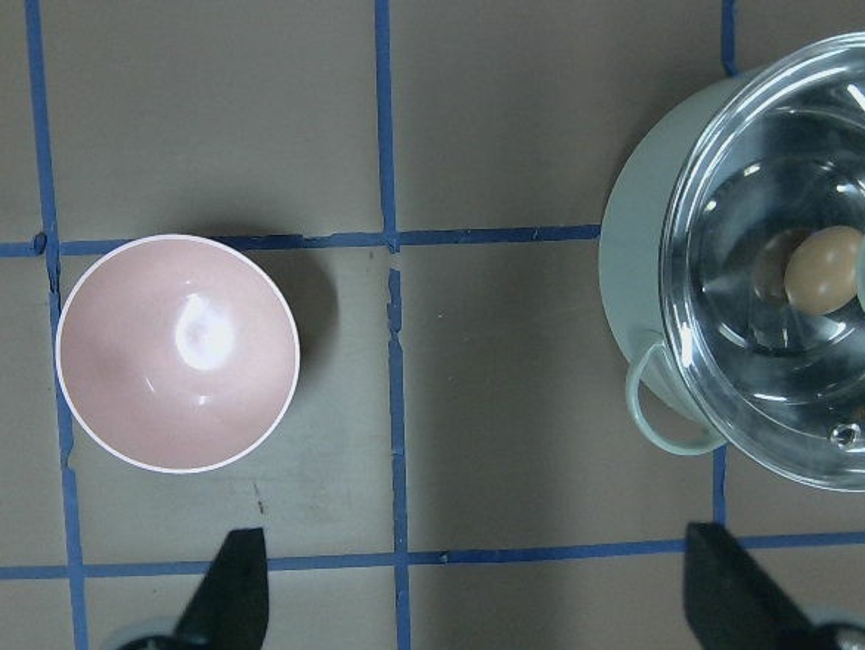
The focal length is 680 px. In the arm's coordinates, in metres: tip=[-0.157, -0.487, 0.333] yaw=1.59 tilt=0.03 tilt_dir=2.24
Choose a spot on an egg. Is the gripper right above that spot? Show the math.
Egg: pixel (821, 266)
Where the gripper would land: (422, 337)
Gap right in the image ≈ 0.243 m
Gap up in the image ≈ 0.052 m
Image right, in the arm's axes = (cos(yaw), sin(yaw)) = (cos(1.59), sin(1.59)) = (-0.019, 1.000)
Image up, in the arm's axes = (-sin(yaw), cos(yaw)) = (-1.000, -0.019)
Move = gap right × image right + gap up × image up = 0.243 × (-0.019, 1.000) + 0.052 × (-1.000, -0.019) = (-0.057, 0.242) m
Goal = tip + move = (-0.157, -0.487) + (-0.057, 0.242) = (-0.214, -0.245) m
Length of the move = √((-0.057)² + 0.242²) = 0.249 m
Lined up (within 0.02 m)? 0.249 ≥ 0.02, so no
